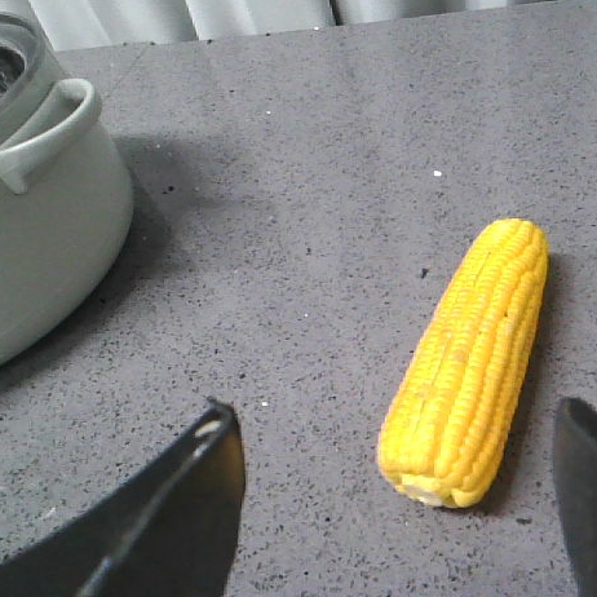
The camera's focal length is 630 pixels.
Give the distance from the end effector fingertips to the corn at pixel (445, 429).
140 millimeters
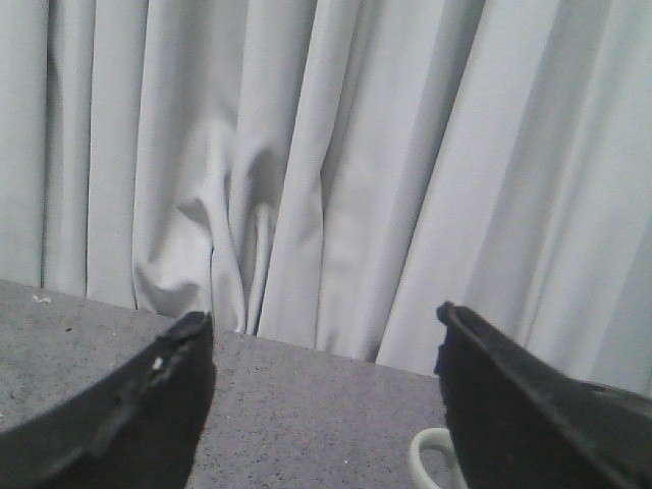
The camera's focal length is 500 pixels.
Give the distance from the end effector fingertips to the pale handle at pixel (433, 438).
214 millimeters
